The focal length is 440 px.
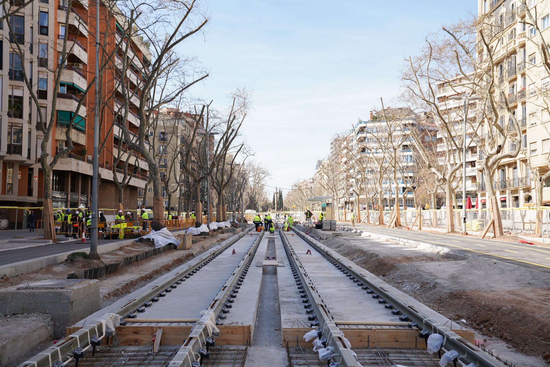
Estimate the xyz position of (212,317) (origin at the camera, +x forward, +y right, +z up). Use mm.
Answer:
(6238, -896, -1911)

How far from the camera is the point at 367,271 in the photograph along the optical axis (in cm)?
1288

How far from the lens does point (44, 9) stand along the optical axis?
121 feet

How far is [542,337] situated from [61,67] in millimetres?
20408

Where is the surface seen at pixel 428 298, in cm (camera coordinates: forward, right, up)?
(996, 350, -262)

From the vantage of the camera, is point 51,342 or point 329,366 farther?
point 51,342

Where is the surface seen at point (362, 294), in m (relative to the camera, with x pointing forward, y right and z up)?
(9.47, 1.90, -2.39)

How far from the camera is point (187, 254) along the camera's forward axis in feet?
61.9

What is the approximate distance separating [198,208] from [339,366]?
30.5 metres

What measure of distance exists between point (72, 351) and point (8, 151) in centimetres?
3425

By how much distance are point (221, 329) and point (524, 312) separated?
4934mm

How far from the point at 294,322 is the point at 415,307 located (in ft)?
6.94

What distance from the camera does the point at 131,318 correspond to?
683 cm

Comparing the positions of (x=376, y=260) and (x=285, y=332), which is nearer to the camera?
(x=285, y=332)

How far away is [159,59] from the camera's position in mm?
21094

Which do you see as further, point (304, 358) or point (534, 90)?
point (534, 90)

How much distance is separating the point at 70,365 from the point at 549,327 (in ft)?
21.4

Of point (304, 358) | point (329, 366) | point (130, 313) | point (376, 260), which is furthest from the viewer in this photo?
point (376, 260)

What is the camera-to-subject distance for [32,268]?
1200cm

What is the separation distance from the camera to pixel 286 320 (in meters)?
6.79

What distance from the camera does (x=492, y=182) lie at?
90.5ft

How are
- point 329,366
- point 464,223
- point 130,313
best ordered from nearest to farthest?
point 329,366
point 130,313
point 464,223

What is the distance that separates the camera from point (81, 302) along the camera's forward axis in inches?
281
